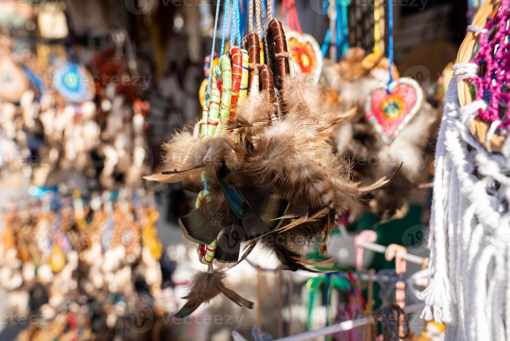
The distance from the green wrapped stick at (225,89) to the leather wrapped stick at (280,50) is 0.061m.
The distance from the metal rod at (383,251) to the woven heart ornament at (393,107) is 0.225m.
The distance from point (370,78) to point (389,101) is 0.056m.
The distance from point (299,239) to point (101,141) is 0.590m.
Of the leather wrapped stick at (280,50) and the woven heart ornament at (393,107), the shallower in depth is the leather wrapped stick.
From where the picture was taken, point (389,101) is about 0.465m away.
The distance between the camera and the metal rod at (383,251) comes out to 0.560m.
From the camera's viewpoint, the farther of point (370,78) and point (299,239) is point (370,78).
